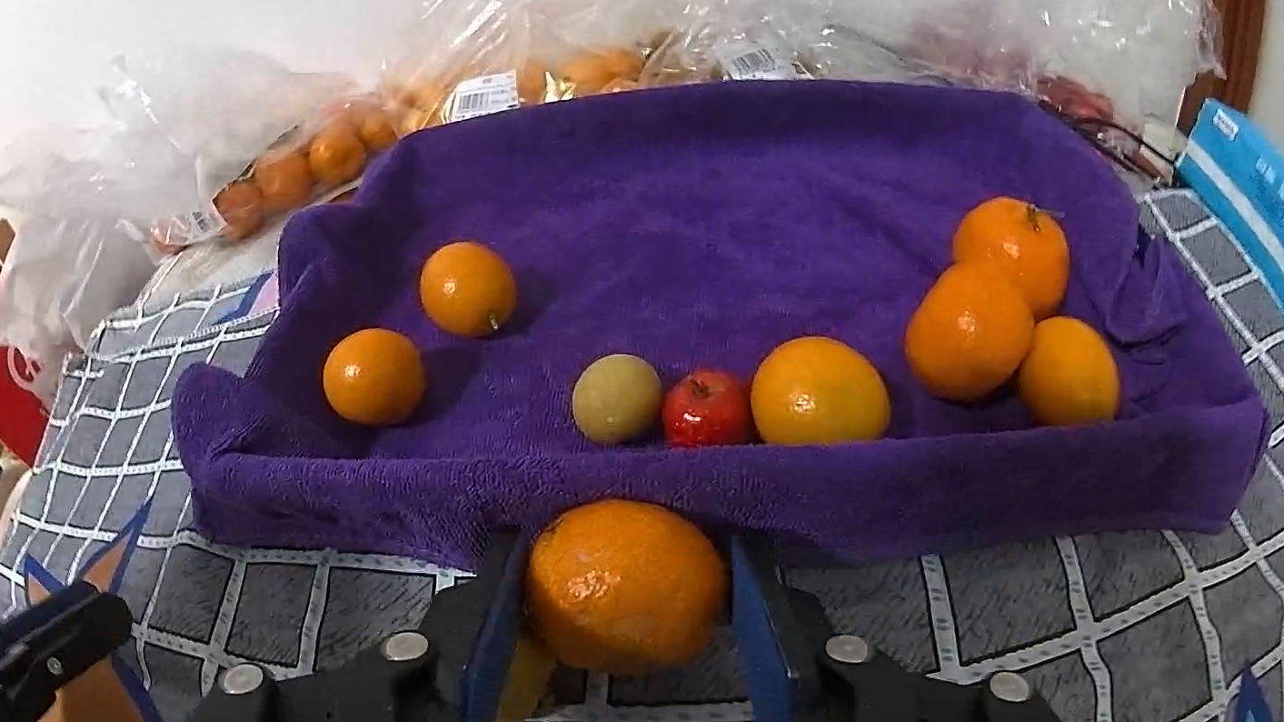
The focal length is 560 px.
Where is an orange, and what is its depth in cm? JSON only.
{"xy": [625, 585], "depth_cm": 9.8}
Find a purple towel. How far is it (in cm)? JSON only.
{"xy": [707, 190], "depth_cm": 23.0}
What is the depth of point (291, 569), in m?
0.15
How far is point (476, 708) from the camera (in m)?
0.07
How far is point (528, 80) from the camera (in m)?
0.28
